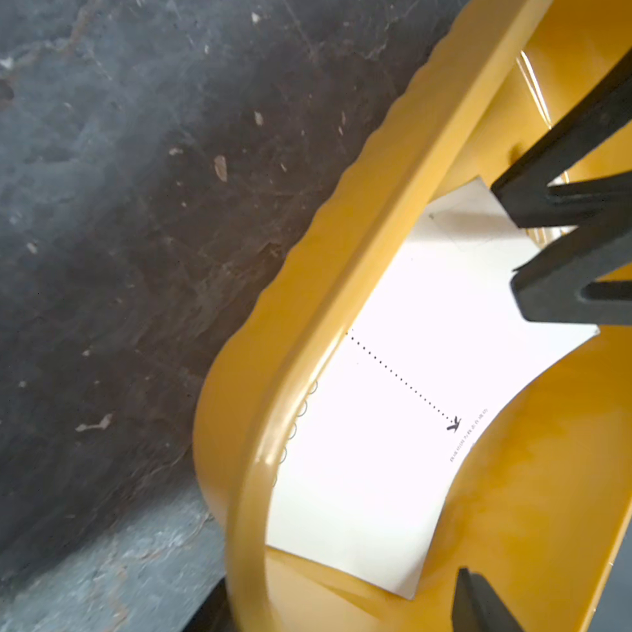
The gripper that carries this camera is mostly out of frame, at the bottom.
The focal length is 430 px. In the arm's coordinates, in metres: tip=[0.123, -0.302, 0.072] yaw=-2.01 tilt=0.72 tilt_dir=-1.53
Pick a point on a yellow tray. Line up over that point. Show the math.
Yellow tray: at (556, 454)
Where the gripper would land: (241, 501)
Error right in the picture ≈ 0.128 m
Error up in the picture ≈ -0.004 m
Picture right, in the arm's axes = (cos(yaw), sin(yaw)) = (cos(-2.01), sin(-2.01)) = (-0.425, -0.905)
Picture up, in the arm's axes = (-sin(yaw), cos(yaw)) = (0.905, -0.425)
Move = error right × picture right + error up × picture up = 0.128 × (-0.425, -0.905) + (-0.004) × (0.905, -0.425) = (-0.058, -0.114) m
Goal = tip + move = (0.123, -0.302) + (-0.058, -0.114) = (0.065, -0.416) m
Distance to move = √((-0.058)² + (-0.114)²) = 0.128 m
Already lined up (within 0.02 m)? 0.128 ≥ 0.02, so no
